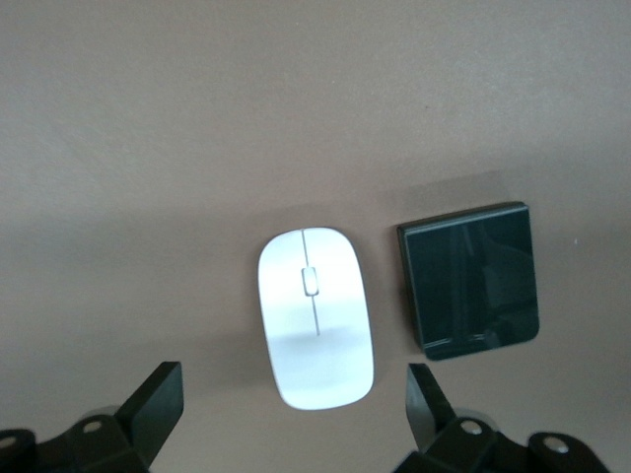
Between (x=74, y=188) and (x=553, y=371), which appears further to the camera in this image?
(x=553, y=371)

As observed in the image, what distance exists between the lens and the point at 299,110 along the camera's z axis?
0.682ft

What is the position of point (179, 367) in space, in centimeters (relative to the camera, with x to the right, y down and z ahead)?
(-5.5, 5.0, 15.0)

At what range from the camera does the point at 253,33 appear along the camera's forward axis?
0.654 feet

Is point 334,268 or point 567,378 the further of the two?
point 567,378

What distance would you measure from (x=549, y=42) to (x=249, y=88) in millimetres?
166

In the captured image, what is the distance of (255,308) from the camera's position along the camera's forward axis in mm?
228

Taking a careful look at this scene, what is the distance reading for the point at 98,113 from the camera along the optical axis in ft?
0.666

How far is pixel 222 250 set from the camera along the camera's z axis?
221 millimetres

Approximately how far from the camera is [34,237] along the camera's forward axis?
214mm

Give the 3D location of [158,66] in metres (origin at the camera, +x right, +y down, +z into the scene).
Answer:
(-0.085, -0.092, 0.200)

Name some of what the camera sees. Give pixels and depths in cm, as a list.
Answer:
- white mouse (314, 315): 20.5 cm
- black phone (470, 281): 21.8 cm

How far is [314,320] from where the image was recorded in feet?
0.674

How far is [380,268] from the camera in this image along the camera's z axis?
0.227 meters

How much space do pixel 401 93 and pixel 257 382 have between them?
0.191 meters

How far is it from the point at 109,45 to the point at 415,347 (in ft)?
0.794

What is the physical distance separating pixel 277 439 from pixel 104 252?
15.8 cm
